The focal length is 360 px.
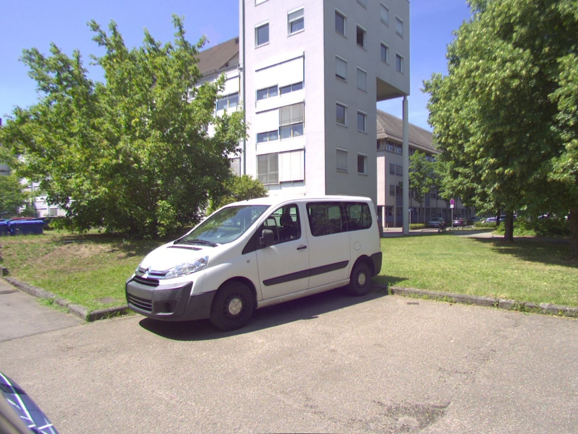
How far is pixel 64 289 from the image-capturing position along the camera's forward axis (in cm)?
762

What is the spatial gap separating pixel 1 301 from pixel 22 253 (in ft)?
14.7

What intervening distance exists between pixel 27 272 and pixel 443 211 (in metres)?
67.2

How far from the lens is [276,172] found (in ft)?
84.1

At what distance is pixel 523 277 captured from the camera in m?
8.00

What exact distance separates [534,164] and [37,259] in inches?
571

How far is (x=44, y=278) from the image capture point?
30.0 feet

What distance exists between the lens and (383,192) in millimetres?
49483

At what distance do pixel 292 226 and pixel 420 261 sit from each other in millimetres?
7019

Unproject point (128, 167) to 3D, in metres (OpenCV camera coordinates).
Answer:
(-5.75, -1.72, 13.14)

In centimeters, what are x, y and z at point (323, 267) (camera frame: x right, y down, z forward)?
(59, 82, 603)

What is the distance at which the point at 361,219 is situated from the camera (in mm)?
7270

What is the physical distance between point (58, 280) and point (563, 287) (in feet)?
35.5

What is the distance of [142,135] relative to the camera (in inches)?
511

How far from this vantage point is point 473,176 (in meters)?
16.7

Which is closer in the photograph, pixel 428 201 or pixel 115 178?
pixel 115 178

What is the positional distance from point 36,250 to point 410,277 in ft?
36.0

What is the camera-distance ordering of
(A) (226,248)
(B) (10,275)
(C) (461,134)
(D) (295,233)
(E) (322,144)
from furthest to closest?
1. (E) (322,144)
2. (C) (461,134)
3. (B) (10,275)
4. (D) (295,233)
5. (A) (226,248)

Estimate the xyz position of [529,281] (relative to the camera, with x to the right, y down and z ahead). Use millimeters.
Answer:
(4934, 1296, 7228)

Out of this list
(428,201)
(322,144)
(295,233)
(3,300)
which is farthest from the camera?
(428,201)

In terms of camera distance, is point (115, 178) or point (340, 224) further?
point (115, 178)

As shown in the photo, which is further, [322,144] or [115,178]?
[322,144]

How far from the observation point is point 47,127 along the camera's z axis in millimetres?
14060
